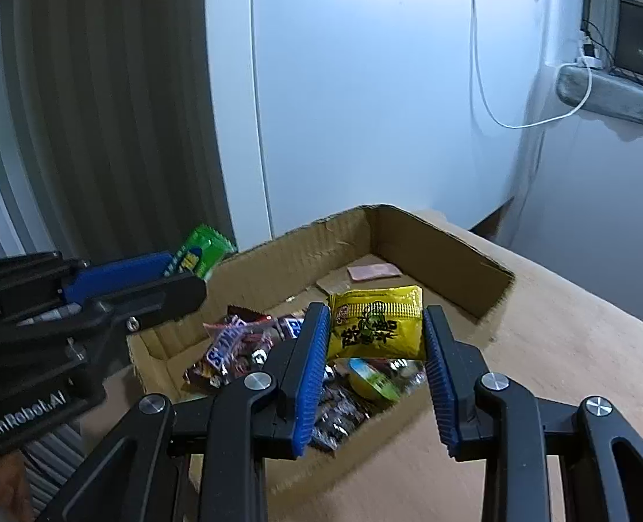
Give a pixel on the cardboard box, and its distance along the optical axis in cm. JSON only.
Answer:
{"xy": [444, 247], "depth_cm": 29.7}

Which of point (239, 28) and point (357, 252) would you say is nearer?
point (239, 28)

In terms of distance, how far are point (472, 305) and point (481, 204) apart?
0.41 meters

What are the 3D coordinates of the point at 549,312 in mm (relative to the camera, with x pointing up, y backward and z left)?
(-55, -287, -215)

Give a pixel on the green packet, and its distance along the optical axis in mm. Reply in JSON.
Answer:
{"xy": [203, 252], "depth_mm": 156}

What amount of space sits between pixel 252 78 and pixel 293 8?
0.07m

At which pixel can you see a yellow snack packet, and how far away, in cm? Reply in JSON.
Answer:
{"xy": [376, 331], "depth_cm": 11.5}

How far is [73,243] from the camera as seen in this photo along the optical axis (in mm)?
334

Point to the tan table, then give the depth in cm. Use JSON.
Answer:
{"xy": [599, 379], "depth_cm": 21.8}

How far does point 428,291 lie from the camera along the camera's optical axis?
322mm

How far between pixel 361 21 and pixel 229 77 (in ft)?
0.47

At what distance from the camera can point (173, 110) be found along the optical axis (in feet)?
1.06

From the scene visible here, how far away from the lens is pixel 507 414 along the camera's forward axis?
6.5cm

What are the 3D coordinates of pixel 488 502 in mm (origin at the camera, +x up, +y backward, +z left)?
(-49, -52, -30)

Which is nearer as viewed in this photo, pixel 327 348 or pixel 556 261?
pixel 327 348

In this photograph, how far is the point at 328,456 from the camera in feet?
0.50

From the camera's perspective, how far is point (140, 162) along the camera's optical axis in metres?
0.34

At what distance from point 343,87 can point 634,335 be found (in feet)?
1.25

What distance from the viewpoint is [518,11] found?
414 millimetres

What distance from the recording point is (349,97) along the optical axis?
31.6 centimetres

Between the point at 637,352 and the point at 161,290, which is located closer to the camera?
the point at 161,290
